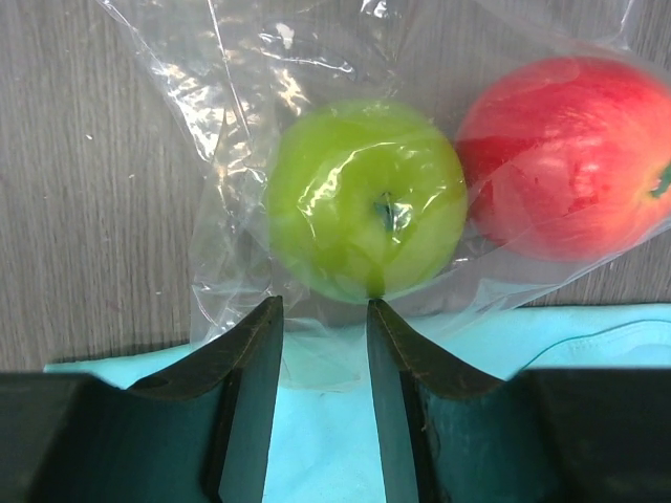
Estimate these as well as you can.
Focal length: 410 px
the depth at the red apple near (567, 157) in inches?
Answer:
5.0in
Quick one: depth of the green apple near (366, 200) in inches?
Answer:
5.2in
For the surface at (525, 463) and the surface at (663, 138), which is farther from the camera?
Answer:
The surface at (663, 138)
Estimate depth: the surface at (242, 194). (Unit: inches)
Answer:
7.6in
Is the surface at (38, 156) in front of the surface at (331, 453), as seen from the camera? True or false?
Answer:
True
What is the depth value of the surface at (340, 309) in inches?
Answer:
8.3in
the depth at the surface at (137, 74) in inches?
Answer:
6.9in
